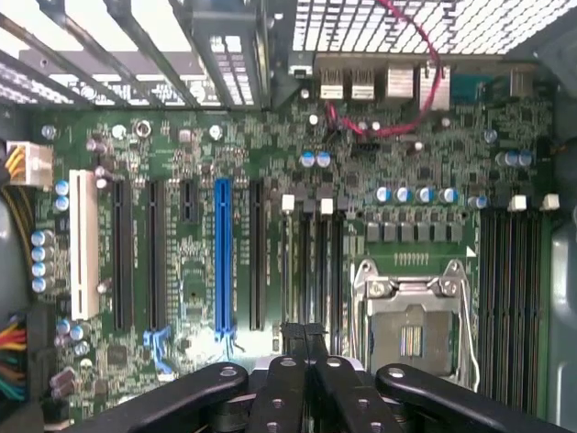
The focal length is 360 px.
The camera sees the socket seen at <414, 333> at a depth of 0.225 metres.
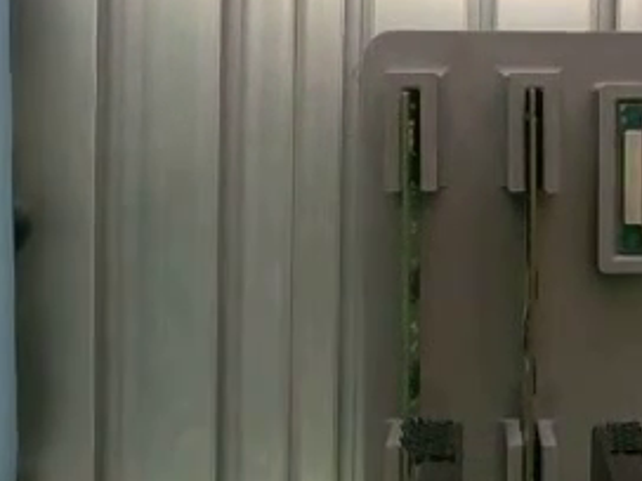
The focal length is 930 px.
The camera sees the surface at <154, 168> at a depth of 0.315 metres.
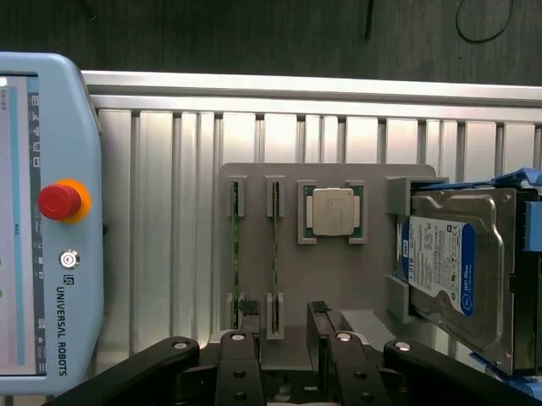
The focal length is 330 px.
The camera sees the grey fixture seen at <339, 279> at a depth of 0.320 metres.
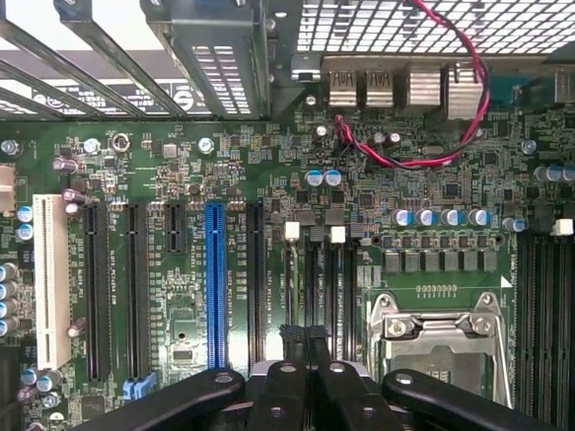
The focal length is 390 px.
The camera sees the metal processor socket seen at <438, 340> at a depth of 0.201 metres.
